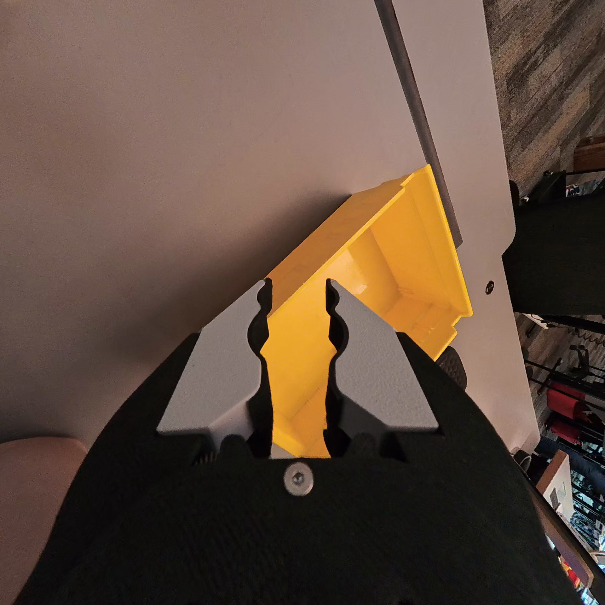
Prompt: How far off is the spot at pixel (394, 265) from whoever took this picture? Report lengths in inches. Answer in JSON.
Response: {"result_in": 14.6}

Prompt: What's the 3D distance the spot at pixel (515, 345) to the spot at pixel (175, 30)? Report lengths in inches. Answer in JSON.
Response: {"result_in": 39.8}

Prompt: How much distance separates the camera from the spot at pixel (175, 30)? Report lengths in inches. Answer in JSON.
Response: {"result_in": 7.9}

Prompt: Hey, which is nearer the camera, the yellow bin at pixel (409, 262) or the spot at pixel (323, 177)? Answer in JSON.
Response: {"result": "spot at pixel (323, 177)"}

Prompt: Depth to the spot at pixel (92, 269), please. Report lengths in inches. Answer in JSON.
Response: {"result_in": 8.4}

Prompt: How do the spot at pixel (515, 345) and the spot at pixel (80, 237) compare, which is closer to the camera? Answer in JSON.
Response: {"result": "spot at pixel (80, 237)"}

